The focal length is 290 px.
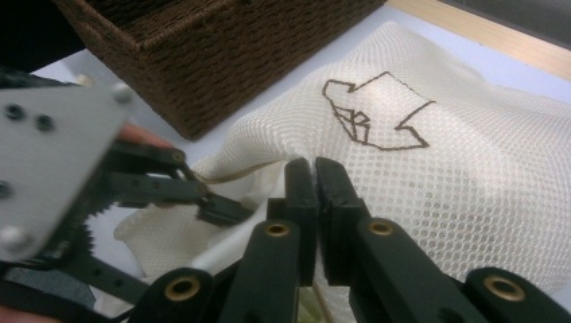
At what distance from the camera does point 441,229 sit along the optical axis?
0.408 ft

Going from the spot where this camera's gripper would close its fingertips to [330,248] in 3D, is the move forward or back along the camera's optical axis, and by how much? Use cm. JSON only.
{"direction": "back", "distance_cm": 3.5}

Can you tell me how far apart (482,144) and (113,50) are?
30.5 cm

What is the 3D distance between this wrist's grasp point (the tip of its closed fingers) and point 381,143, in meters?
0.051

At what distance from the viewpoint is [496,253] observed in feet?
0.424

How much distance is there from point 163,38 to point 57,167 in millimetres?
167

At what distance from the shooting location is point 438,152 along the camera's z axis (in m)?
0.138

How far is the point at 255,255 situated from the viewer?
0.061 metres

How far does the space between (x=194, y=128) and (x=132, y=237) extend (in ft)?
0.398

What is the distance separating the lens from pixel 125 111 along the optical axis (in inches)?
3.86

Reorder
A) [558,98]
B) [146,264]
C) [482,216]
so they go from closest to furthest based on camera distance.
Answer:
[482,216]
[146,264]
[558,98]

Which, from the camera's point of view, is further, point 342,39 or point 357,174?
point 342,39

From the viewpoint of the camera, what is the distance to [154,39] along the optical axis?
21.6 cm

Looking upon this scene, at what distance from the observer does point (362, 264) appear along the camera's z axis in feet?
0.211

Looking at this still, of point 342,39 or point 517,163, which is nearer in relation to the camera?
point 517,163

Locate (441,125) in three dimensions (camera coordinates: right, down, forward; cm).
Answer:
(8.2, -1.9, 15.3)

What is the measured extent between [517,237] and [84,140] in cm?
17.8

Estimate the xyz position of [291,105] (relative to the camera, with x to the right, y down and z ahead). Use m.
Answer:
(0.004, -0.031, 0.161)

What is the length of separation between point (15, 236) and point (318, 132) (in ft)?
0.375

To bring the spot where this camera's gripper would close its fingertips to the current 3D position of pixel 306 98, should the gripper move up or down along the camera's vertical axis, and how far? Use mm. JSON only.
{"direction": "up", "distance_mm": 41}

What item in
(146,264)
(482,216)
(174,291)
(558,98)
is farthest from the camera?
(558,98)

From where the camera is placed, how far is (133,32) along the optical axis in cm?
41.1

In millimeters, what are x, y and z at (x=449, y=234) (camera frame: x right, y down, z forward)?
(70, 32, 125)

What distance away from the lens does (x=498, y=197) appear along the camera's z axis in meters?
0.130

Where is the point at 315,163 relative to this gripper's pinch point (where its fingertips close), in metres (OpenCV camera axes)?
(0.002, -0.006, -0.007)

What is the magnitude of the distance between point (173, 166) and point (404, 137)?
5.10 inches

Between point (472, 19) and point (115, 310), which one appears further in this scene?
point (472, 19)
